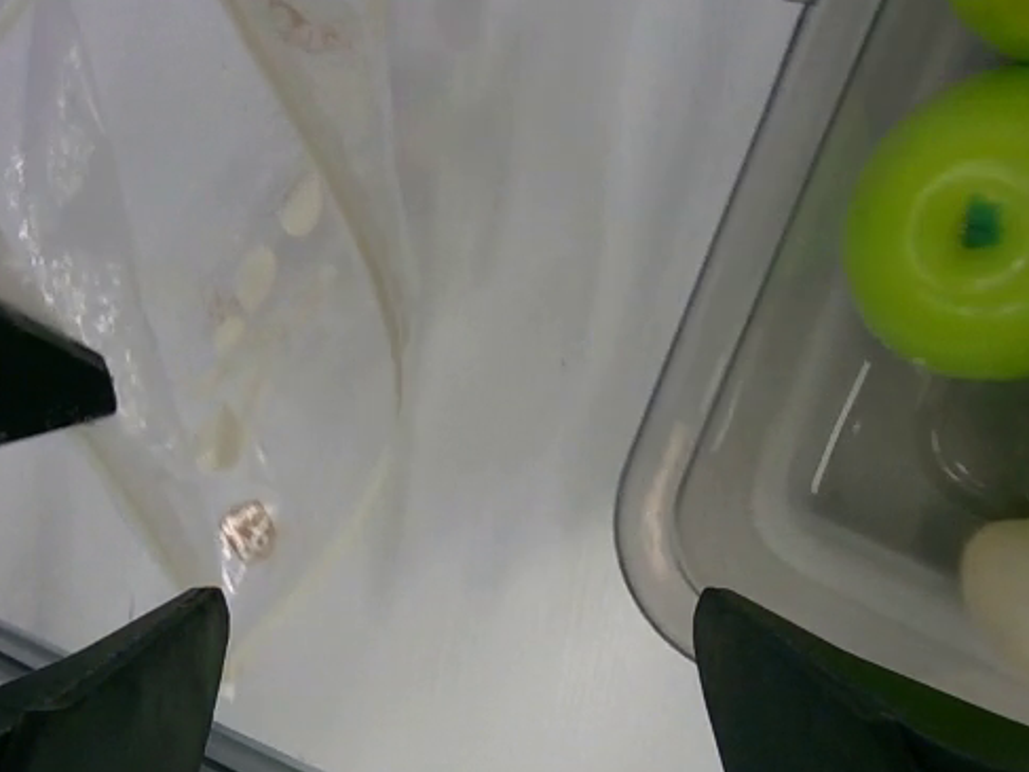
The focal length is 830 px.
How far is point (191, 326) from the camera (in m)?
0.439
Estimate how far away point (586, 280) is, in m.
0.328
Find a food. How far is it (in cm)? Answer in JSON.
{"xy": [992, 216], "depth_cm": 19.3}
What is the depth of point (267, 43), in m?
0.401
